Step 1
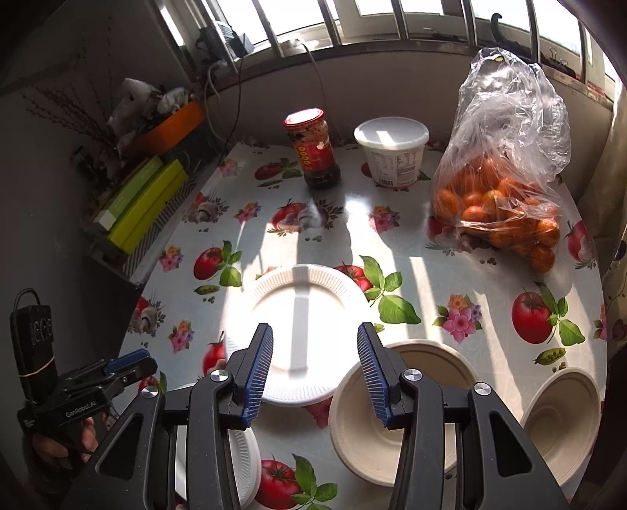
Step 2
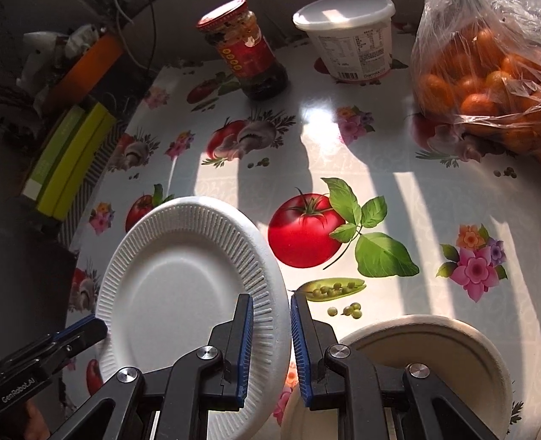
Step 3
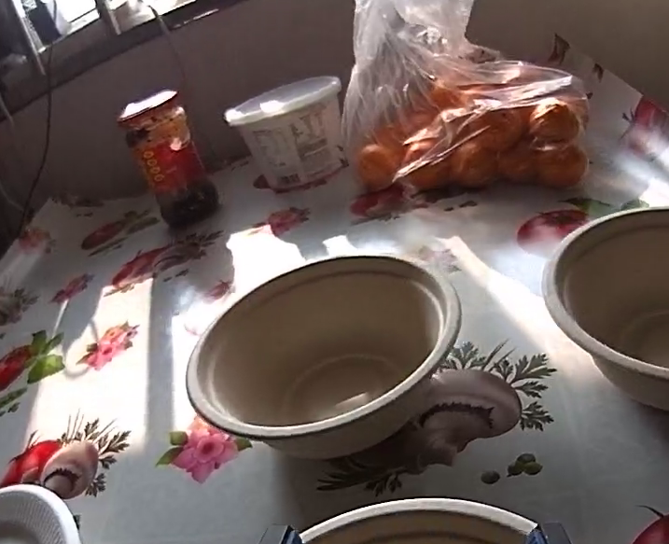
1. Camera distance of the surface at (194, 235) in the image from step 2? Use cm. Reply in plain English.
Its depth is about 16.8 cm.
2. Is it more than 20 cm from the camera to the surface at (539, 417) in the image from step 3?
Yes.
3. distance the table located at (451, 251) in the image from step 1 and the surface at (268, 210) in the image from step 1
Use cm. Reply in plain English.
I'd say 31.0 cm.
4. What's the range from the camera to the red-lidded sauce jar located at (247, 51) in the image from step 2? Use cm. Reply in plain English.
Approximately 26.1 cm.
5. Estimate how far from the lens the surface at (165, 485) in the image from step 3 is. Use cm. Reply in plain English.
Around 28.4 cm.
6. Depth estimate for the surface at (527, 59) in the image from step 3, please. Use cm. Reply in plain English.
Roughly 65.1 cm from the viewpoint.
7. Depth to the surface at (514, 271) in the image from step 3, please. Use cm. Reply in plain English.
Estimated at 34.4 cm.
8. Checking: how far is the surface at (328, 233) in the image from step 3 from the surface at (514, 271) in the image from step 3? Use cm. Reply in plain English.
Approximately 16.9 cm.
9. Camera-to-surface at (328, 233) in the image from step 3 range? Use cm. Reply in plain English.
Approximately 46.4 cm.
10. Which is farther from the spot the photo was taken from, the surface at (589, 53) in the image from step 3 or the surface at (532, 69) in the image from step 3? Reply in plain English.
The surface at (589, 53) in the image from step 3 is the farther one.
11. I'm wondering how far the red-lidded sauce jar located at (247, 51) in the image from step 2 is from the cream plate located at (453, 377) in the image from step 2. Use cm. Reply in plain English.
The distance is about 35.6 cm.
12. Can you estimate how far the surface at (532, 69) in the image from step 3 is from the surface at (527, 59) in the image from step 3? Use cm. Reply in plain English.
~22.8 cm
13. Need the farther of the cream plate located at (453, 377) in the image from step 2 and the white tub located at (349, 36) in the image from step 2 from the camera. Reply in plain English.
My answer is the white tub.
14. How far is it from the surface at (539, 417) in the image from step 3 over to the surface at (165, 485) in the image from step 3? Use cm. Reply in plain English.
I'd say 19.7 cm.
